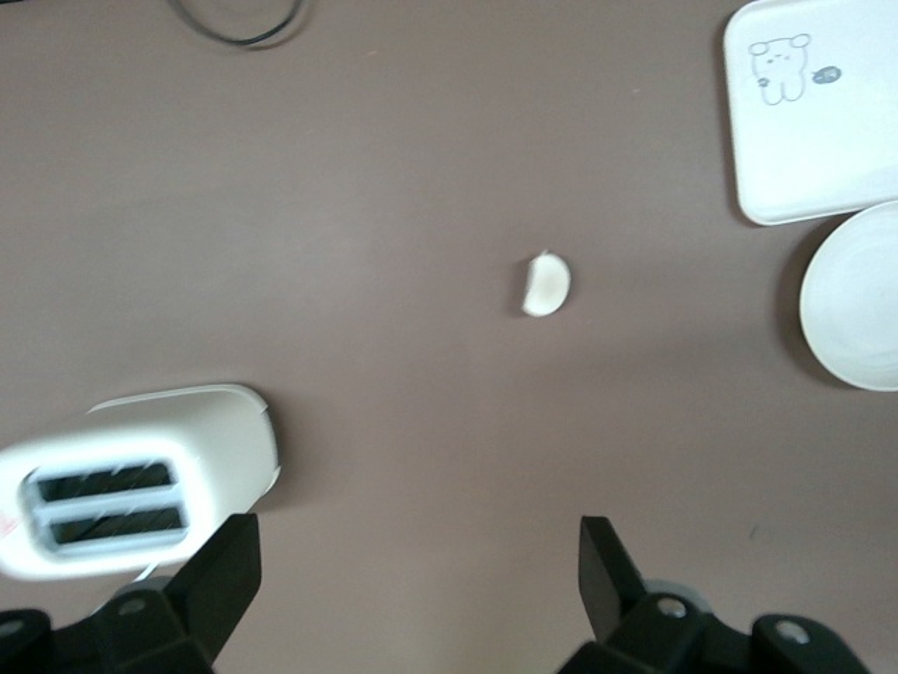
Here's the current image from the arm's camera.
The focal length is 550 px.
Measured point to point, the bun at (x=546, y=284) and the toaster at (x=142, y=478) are 43 centimeters apart.
